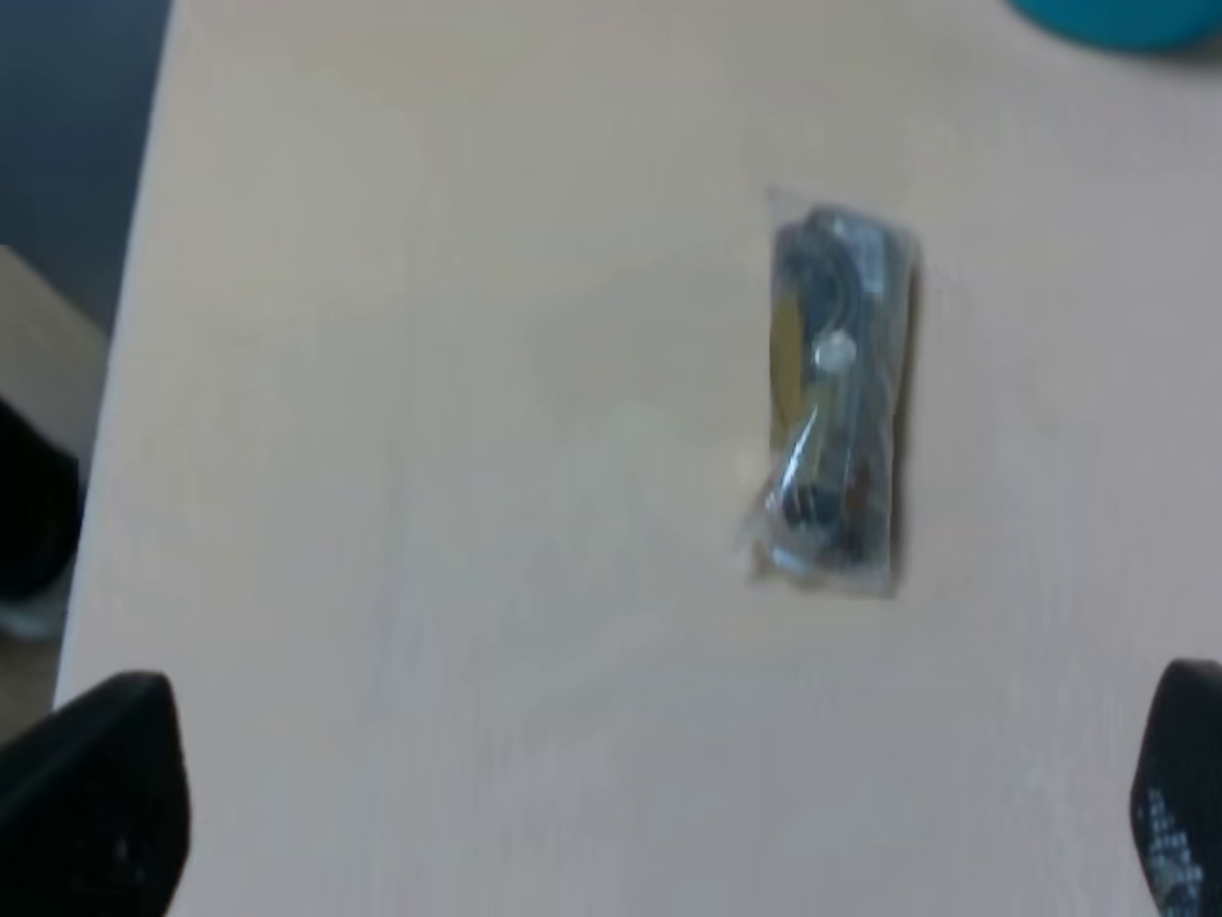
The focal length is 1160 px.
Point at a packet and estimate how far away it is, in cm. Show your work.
Pixel: (837, 392)
Edge pixels: (819, 581), (847, 210)
Span in the image = √((847 − 819)² + (581 − 210)²) = 372 px
Real span ≈ 11.7 cm
Distance from the camera = focal length × real span ÷ span in the image = 1160 × 11.7 ÷ 372 = 36.5 cm
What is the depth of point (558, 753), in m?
0.340
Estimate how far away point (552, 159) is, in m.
0.439
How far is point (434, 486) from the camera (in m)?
0.383
